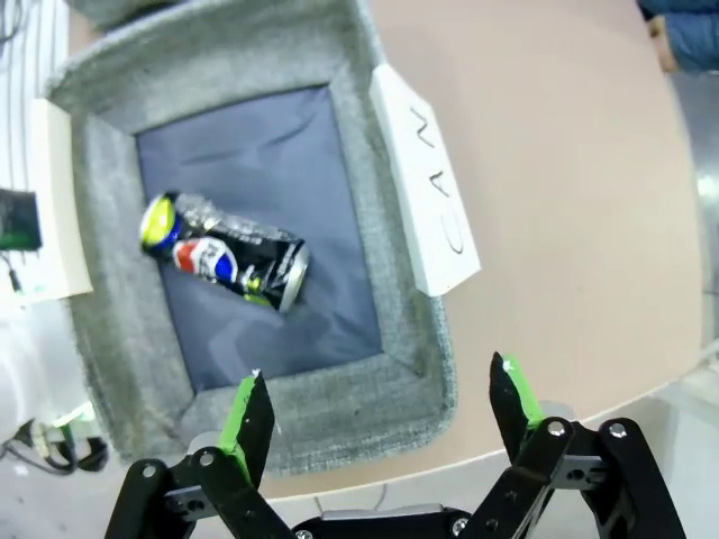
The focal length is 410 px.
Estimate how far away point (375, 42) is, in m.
0.199
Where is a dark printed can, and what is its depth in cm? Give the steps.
Pixel: (258, 261)
Edges: (210, 280), (236, 216)
Span in pixels = √((236 - 210)² + (280 - 216)²) = 69 px
True span ≈ 4.8 cm
Depth = focal length × true span / span in pixels = 410 × 4.8 / 69 = 28.5 cm
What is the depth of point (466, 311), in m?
0.324
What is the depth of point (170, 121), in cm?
28.5
